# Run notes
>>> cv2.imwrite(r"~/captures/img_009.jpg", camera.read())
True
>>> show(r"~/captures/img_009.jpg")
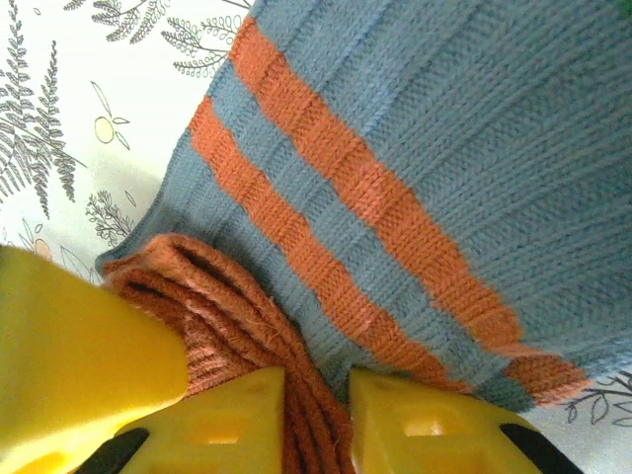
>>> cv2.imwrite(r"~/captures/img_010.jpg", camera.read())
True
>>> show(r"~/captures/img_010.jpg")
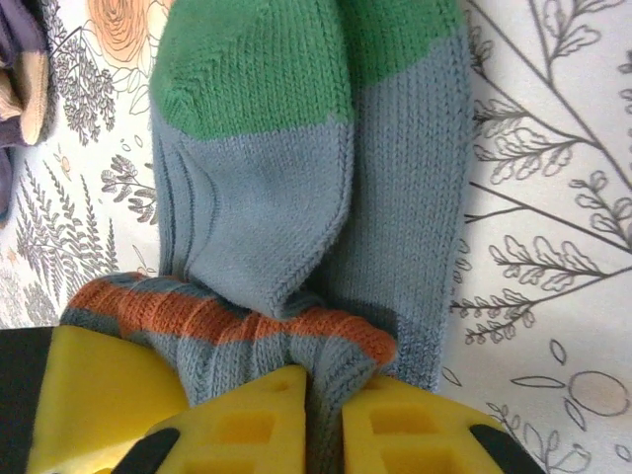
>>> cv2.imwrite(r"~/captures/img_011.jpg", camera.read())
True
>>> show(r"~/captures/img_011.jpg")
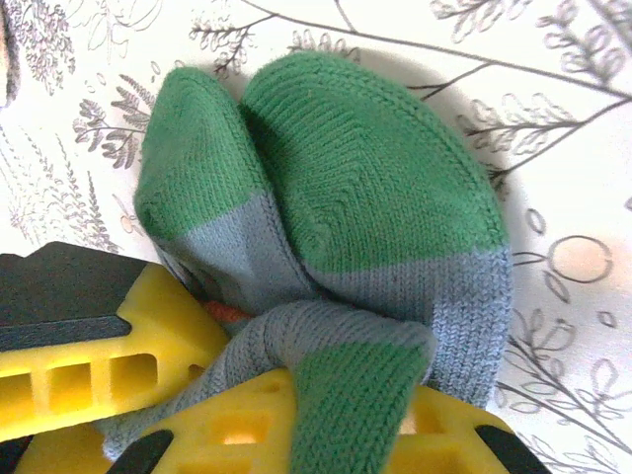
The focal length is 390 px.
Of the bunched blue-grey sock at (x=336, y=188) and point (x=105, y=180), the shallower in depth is the bunched blue-grey sock at (x=336, y=188).
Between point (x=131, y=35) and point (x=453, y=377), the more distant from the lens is point (x=131, y=35).
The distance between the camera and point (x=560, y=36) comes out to 0.057 meters.
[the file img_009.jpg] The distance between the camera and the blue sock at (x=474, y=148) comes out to 0.060 meters.
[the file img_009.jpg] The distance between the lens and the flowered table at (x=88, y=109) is 0.115 meters.
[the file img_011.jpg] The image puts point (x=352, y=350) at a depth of 0.071 meters.
